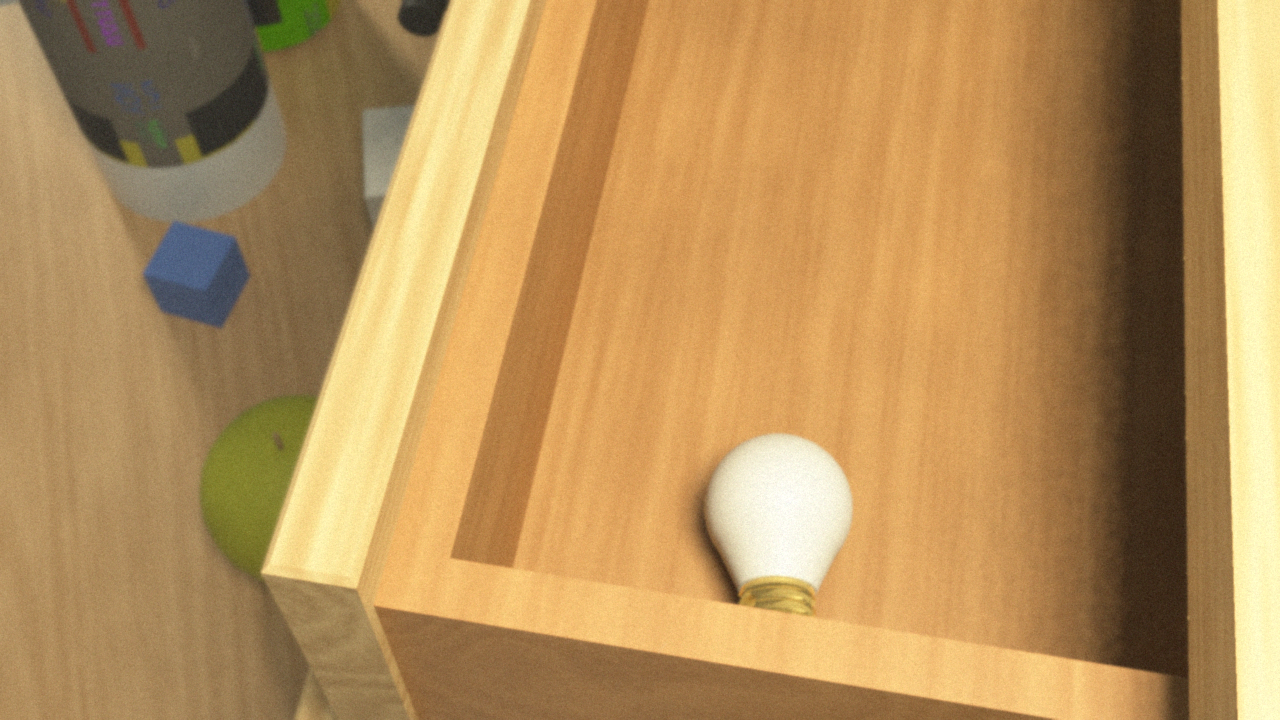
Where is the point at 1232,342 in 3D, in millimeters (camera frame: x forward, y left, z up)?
(180, -70, 2)

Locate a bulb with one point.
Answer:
(778,520)

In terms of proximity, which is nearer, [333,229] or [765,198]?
[765,198]

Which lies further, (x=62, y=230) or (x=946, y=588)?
(x=62, y=230)

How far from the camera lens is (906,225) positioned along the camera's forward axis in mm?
286

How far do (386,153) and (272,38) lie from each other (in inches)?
5.06

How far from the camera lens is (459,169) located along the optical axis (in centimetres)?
21.7

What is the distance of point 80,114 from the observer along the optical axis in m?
0.664

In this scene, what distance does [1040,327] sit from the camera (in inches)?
10.78

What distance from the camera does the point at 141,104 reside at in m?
0.644

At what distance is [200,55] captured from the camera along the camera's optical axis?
63.8cm

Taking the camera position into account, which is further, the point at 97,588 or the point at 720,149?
the point at 97,588

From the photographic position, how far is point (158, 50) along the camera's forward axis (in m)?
0.622

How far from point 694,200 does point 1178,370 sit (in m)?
0.092

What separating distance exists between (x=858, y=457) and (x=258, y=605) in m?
0.409

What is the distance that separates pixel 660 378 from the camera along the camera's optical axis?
0.881ft

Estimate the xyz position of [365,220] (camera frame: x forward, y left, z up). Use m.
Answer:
(0.714, 0.128, 0.065)
